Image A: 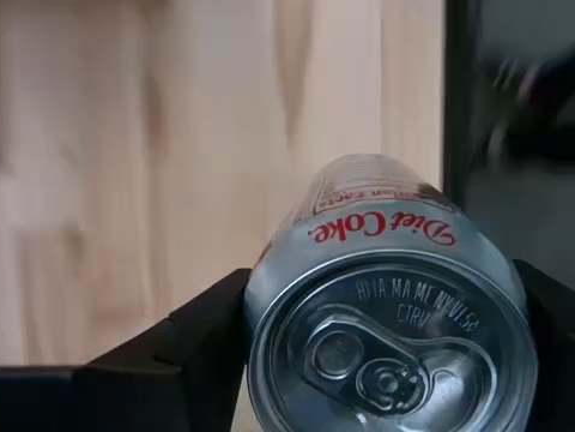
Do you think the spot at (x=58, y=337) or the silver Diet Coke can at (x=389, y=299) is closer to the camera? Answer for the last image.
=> The silver Diet Coke can at (x=389, y=299), by the look of it.
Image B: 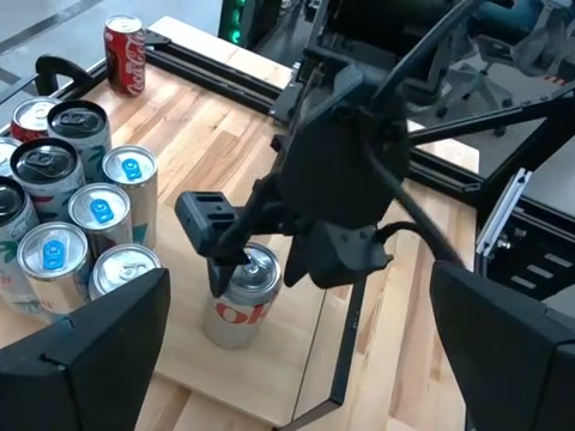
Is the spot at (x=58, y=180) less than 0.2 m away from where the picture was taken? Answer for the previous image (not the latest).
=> no
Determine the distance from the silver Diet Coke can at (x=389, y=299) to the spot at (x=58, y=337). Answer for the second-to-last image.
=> Straight line: 0.292 m.
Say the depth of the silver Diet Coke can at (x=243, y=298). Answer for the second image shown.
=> Its depth is about 0.336 m.
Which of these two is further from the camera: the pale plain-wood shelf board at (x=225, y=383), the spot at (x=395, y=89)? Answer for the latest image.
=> My answer is the pale plain-wood shelf board at (x=225, y=383).
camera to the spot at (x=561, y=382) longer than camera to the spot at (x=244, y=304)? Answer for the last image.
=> no
